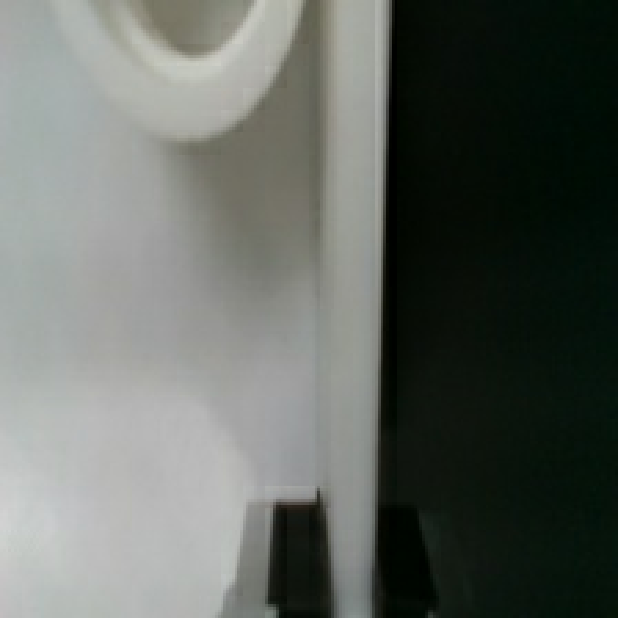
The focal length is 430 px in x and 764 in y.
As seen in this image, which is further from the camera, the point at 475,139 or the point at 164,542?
the point at 164,542

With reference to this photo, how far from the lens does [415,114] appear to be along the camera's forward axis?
8.7cm

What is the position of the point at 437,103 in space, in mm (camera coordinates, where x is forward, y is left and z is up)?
(87, -25, 23)

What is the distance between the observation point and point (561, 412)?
0.102 meters

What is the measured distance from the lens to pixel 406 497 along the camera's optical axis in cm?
10.2

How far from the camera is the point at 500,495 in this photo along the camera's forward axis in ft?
0.343

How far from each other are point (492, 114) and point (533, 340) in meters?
0.031

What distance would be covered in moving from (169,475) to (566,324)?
0.313 feet

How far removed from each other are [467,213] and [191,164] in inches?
2.35

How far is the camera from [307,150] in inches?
3.84

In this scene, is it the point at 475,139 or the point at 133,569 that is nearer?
the point at 475,139

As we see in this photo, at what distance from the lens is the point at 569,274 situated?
9.6 cm

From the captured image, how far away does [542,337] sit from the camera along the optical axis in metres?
0.098

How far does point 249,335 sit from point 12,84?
58mm

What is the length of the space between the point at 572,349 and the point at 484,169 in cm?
3.3

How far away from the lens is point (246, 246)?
3.94 inches

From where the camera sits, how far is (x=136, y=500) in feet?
0.354

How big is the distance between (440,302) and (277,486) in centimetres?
4.7

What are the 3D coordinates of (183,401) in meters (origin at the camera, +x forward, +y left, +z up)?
(0.105, 0.031, -0.013)

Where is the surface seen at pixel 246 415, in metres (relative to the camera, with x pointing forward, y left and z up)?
(0.106, 0.016, -0.015)
